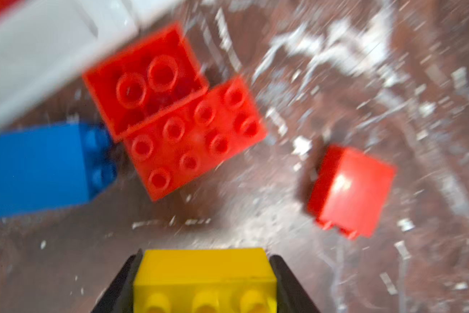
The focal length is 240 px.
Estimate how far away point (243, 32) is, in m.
0.14
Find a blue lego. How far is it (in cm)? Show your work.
Position in the image: (48, 169)
Opposite edges: (43, 126), (57, 208)
Size in pixels = sqrt((57 - 43)^2 + (208 - 126)^2) = 83 px
Physical size ≈ 3.2 cm
Distance = focal length * physical size / size in pixels = 240 * 3.2 / 83 = 9.3 cm
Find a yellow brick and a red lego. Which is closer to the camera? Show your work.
Yellow brick: at (204, 295), depth ≈ 8.0 cm
Red lego: at (356, 179), depth ≈ 12.9 cm
Comparison: 8.0 < 12.9
Answer: yellow brick
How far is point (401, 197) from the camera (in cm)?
14.9
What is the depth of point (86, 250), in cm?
13.3
